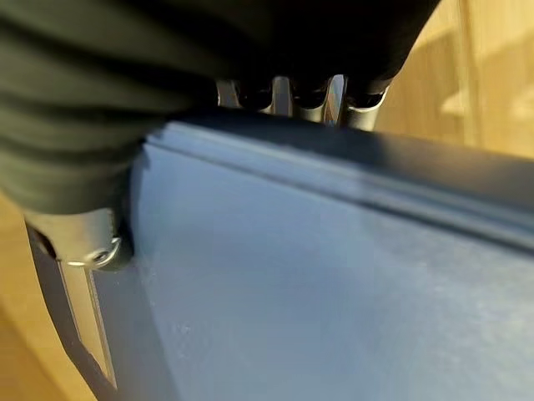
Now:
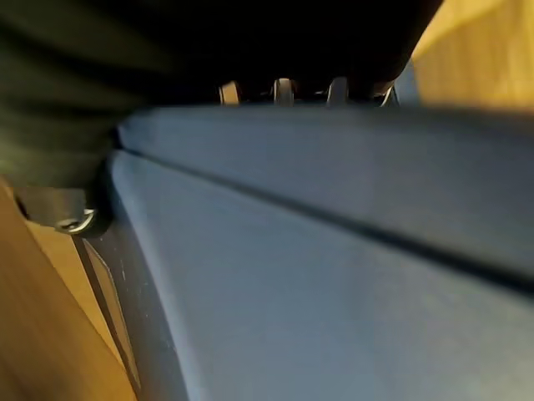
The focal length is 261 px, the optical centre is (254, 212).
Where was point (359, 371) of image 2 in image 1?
out of view
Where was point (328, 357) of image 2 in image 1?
out of view
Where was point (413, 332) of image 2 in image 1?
out of view
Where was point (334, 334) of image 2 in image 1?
out of view
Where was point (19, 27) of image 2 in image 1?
on the gripper
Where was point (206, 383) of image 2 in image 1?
out of view
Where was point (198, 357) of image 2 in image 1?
out of view
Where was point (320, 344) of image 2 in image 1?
out of view
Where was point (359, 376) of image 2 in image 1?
out of view
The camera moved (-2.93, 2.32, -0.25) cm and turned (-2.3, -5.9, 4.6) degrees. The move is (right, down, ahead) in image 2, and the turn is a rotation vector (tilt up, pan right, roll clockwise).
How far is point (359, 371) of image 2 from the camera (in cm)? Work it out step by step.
In image 1: out of view, so can't triangulate
Depth ≈ 9.1 cm
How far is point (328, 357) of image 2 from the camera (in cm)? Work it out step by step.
In image 1: out of view, so can't triangulate
Depth ≈ 9.6 cm
